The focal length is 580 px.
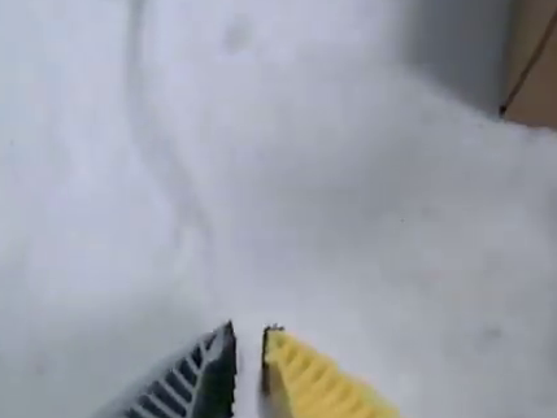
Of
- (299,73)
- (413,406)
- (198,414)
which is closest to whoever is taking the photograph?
(198,414)

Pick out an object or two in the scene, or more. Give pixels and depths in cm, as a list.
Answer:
- white table (405, 255): 17.7 cm

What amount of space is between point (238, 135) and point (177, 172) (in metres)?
0.024

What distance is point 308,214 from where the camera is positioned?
7.22 inches

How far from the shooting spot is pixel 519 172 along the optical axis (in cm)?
18.9

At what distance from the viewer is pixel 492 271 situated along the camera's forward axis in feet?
0.572

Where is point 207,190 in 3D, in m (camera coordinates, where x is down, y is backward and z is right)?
(-0.006, -0.187, -0.023)

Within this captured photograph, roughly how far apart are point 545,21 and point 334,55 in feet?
0.229

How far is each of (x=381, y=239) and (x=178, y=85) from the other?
0.289 ft

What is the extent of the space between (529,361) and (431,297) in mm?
31

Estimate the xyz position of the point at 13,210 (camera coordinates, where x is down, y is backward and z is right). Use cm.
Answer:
(0.1, -18.4, -8.3)

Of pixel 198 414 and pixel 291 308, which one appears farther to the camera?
pixel 291 308

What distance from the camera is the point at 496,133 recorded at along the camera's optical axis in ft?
0.641

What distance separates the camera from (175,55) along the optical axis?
0.210 metres

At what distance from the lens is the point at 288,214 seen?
0.602 feet

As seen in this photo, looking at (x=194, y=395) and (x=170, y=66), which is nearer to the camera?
(x=194, y=395)

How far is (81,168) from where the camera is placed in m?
0.191

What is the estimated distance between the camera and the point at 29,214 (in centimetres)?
18.4
